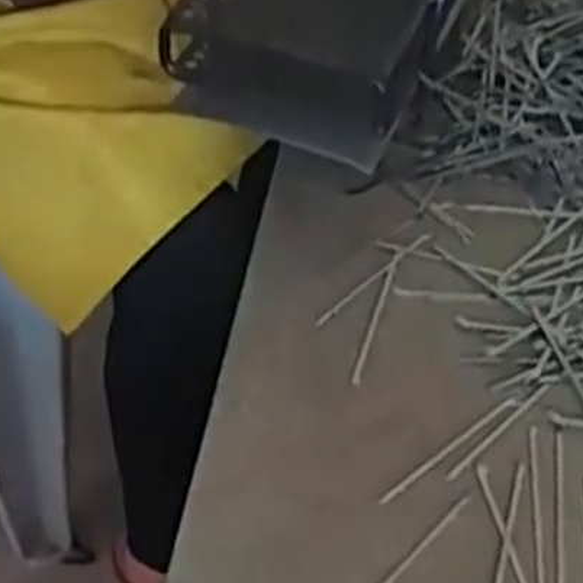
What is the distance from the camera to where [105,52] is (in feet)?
2.767

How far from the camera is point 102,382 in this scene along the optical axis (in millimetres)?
882

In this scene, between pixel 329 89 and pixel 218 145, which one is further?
pixel 218 145

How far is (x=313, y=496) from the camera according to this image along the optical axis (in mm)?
567

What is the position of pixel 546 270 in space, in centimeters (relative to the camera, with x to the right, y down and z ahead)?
(16.1, -1.3, 68.5)

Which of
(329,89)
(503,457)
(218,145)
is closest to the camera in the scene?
(503,457)

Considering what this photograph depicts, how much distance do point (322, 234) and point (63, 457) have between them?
0.418 m

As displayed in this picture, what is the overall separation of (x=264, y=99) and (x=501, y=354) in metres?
0.238

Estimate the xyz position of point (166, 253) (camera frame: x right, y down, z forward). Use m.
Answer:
(-0.087, -0.027, 0.771)

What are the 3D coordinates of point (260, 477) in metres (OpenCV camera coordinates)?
(-0.016, 0.096, 0.570)

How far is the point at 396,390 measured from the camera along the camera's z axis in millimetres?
618

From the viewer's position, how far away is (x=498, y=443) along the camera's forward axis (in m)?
0.597

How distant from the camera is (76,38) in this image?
83.3 centimetres

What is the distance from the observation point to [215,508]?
0.555 m

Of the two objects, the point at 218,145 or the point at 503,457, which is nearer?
the point at 503,457

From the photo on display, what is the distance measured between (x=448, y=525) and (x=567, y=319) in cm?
16.4

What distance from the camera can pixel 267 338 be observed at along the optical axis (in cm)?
63.5

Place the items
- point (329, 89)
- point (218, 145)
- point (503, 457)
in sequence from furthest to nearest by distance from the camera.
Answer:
point (218, 145), point (329, 89), point (503, 457)

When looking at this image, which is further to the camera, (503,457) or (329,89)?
(329,89)

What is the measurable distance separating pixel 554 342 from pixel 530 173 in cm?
15.0

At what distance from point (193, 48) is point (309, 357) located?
21.2 cm

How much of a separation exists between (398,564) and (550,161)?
0.325 metres

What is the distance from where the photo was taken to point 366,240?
690 mm
